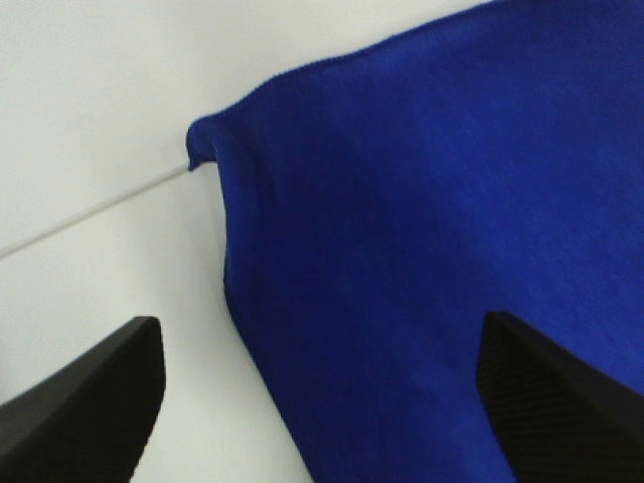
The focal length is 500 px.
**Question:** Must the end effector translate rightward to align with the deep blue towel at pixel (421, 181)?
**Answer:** yes

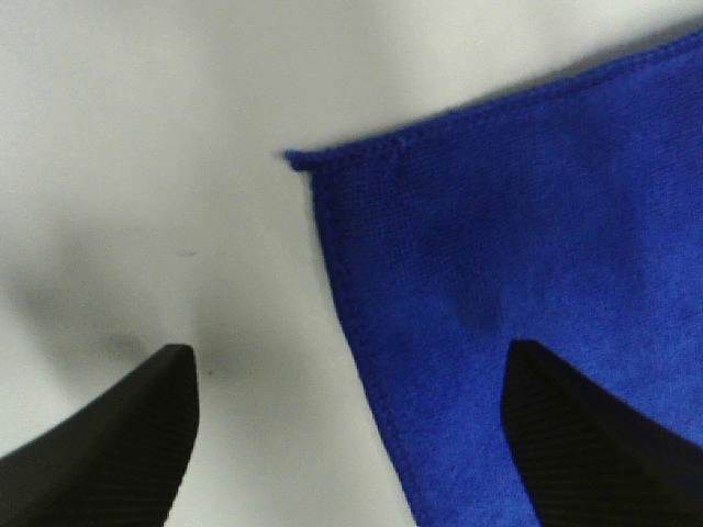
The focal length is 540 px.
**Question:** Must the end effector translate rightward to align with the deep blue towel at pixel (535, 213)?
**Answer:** yes

